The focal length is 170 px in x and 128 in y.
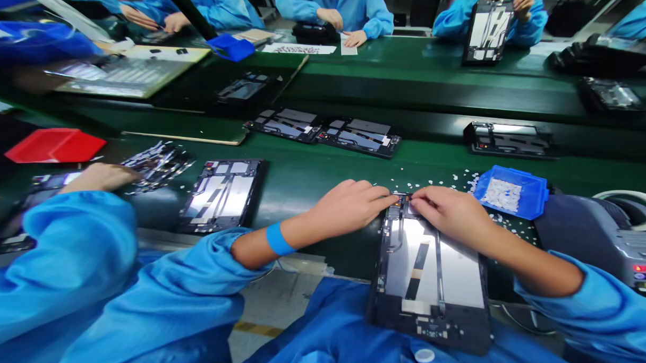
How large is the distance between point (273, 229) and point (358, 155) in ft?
1.111

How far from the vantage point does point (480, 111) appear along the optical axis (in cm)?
46.9

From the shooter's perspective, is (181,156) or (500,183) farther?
(181,156)

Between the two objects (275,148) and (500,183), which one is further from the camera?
(275,148)

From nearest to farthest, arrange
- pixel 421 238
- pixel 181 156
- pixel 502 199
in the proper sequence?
pixel 421 238, pixel 502 199, pixel 181 156

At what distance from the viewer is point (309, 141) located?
1.792 ft

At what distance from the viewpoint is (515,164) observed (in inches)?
13.83

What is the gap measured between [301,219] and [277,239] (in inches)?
1.74

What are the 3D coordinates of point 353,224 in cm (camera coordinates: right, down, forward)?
(4.5, 8.1, 24.1)

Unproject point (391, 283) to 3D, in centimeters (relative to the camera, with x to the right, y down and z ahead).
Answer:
(9.8, 19.4, 22.8)

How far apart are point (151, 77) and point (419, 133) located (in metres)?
1.080

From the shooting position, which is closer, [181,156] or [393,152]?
[393,152]

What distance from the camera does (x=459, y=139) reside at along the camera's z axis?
454 millimetres

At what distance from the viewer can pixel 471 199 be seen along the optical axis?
0.610ft

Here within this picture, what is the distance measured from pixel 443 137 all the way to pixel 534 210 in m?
0.356

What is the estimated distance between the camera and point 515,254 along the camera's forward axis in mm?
156

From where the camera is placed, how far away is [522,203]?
1.002ft

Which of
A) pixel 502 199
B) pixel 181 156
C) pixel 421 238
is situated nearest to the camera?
pixel 421 238

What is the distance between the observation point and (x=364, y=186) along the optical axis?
0.834 feet

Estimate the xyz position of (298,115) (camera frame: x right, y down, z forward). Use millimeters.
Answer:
(-73, -296, 610)

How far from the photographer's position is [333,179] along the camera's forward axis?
480 millimetres

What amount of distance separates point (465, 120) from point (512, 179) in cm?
30.9

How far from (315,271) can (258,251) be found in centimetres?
19.9
